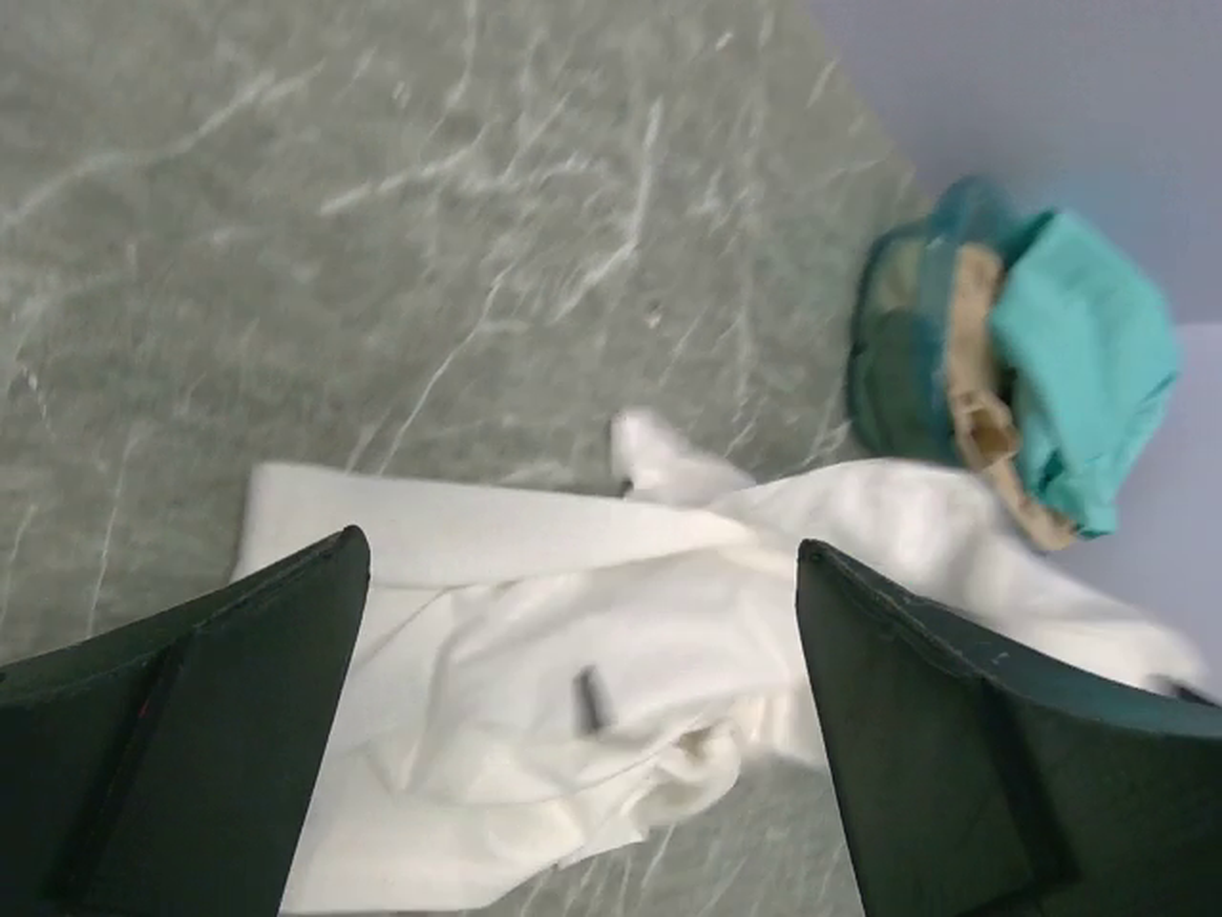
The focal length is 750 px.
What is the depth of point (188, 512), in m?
0.26
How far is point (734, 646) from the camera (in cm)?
37.3
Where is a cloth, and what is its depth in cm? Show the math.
Location: (1079, 323)
Endpoints: (1025, 486), (1122, 257)
Apparent size = sqrt((1122 - 1025)^2 + (486 - 257)^2) = 249 px
Real size ≈ 20.6 cm
Distance = focal length * real size / apparent size = 750 * 20.6 / 249 = 62.0 cm
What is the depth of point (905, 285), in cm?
58.4
